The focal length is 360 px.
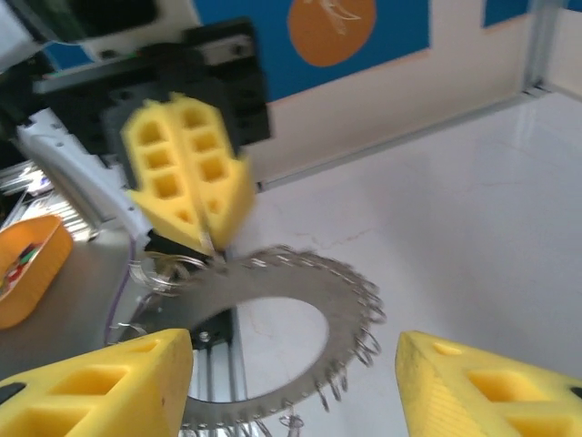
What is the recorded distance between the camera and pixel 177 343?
0.084 m

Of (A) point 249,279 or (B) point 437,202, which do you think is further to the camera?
(B) point 437,202

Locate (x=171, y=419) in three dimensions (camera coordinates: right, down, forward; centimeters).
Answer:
(-2.7, 4.6, 8.1)

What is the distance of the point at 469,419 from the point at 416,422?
0.089 feet

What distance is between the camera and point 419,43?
2.306 feet

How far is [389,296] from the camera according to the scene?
1.545ft

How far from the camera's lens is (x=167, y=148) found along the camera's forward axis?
146mm

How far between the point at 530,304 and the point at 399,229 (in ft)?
0.644

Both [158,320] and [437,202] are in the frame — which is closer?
[158,320]

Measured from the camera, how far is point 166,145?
0.145 m

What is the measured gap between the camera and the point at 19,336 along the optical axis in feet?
1.940

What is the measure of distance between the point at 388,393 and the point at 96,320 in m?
0.460

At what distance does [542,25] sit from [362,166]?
467mm

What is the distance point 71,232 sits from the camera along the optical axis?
786mm

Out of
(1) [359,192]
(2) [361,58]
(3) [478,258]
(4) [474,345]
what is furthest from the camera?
(2) [361,58]

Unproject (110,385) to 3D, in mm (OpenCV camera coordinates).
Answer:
(-37, 34, 73)

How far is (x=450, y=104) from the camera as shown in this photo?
31.70 inches

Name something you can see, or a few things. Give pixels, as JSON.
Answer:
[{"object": "orange bowl", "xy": [27, 265]}, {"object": "keyring", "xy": [273, 287]}]
